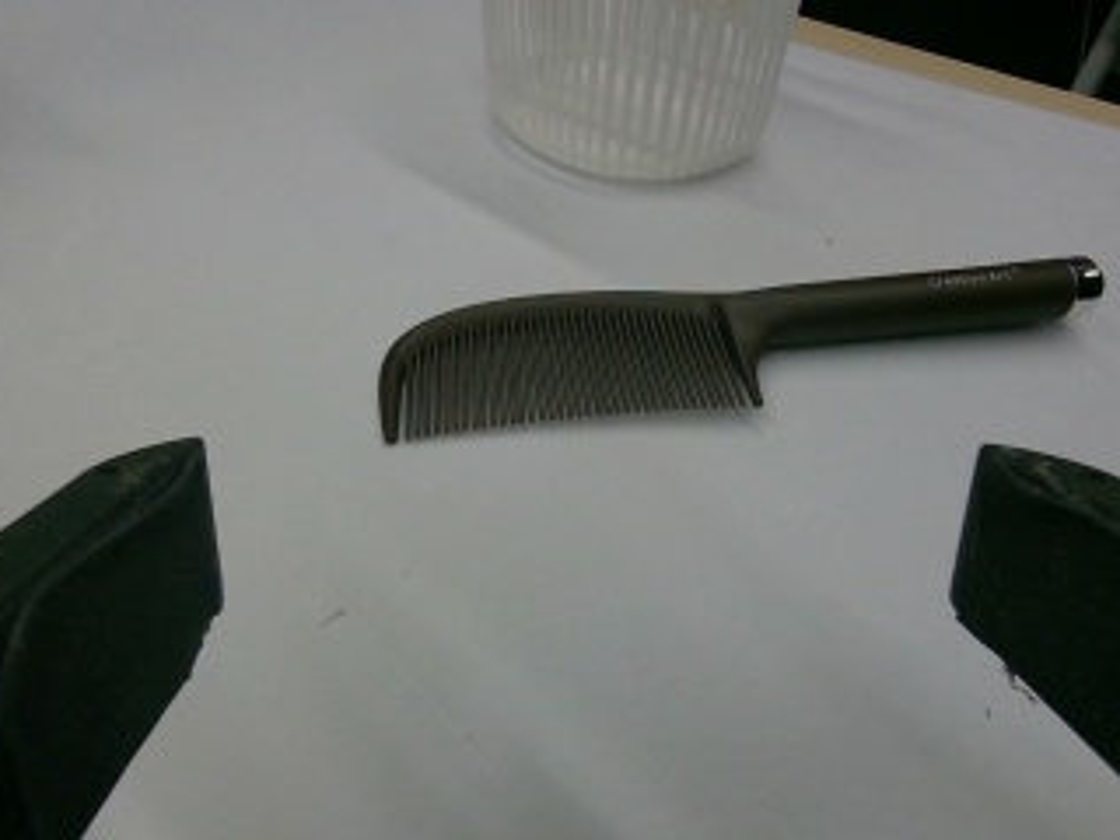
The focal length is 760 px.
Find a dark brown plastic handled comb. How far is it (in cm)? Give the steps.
Location: (551, 358)
Edge pixels: (384, 377), (1073, 306)
Span in pixels = sqrt((1073 - 384)^2 + (377 - 306)^2) = 693 px
Physical span: about 20.8 cm
Depth = focal length * physical span / span in pixels = 760 * 20.8 / 693 = 22.8 cm
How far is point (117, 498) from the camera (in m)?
0.070
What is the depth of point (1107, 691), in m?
0.069
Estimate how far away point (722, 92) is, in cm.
27.8
